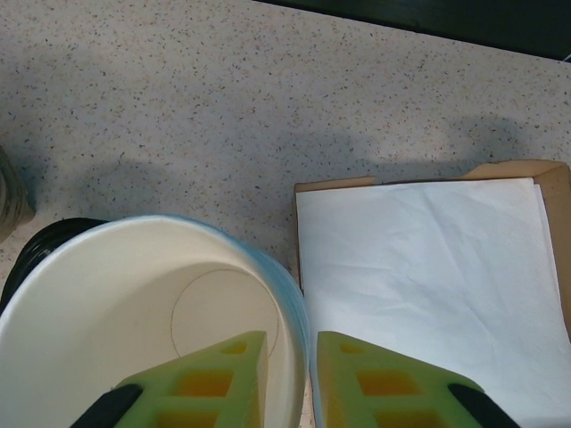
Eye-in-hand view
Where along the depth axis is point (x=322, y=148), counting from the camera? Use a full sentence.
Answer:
In this image, the depth of point (x=322, y=148) is roughly 0.315 m.
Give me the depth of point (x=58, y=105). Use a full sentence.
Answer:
By my estimate, point (x=58, y=105) is 0.314 m from the camera.
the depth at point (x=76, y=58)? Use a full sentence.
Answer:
In this image, the depth of point (x=76, y=58) is roughly 0.323 m.
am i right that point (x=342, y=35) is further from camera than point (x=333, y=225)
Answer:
Yes
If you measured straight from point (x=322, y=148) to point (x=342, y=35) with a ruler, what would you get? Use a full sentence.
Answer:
The segment joining point (x=322, y=148) and point (x=342, y=35) has a length of 0.118 m.
